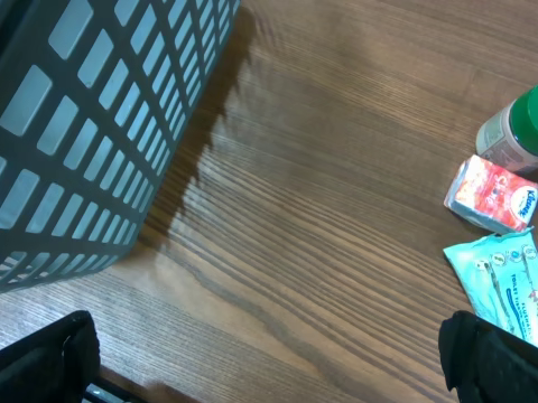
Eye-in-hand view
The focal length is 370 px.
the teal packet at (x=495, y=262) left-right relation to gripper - right
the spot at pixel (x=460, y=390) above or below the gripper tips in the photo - below
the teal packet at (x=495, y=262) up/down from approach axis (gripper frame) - 0.122 m down
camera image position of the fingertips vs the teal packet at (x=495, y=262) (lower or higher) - lower
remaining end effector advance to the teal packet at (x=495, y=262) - 0.201 m
